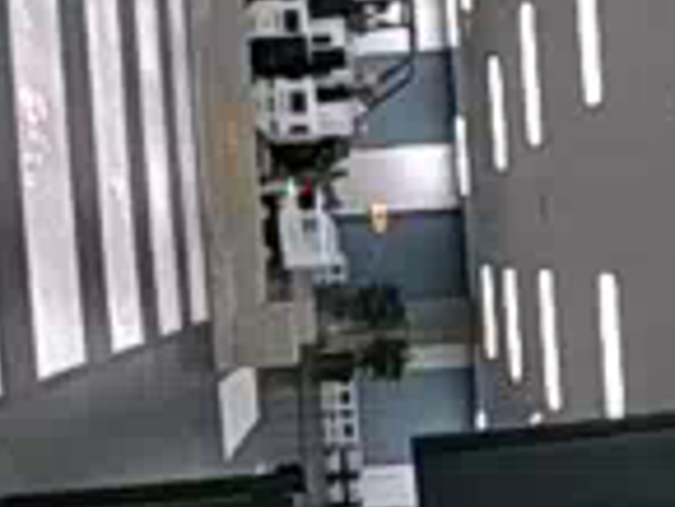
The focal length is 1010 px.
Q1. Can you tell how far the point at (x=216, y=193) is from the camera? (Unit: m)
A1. 7.122 m

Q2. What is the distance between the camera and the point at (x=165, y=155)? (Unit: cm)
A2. 555.3 cm

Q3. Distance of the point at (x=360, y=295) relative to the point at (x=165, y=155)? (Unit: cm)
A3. 635.8 cm

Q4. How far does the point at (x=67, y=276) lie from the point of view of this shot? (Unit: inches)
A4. 141.5 in

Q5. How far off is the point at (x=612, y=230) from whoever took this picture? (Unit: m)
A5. 6.198 m

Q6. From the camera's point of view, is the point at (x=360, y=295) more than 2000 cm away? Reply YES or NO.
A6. NO

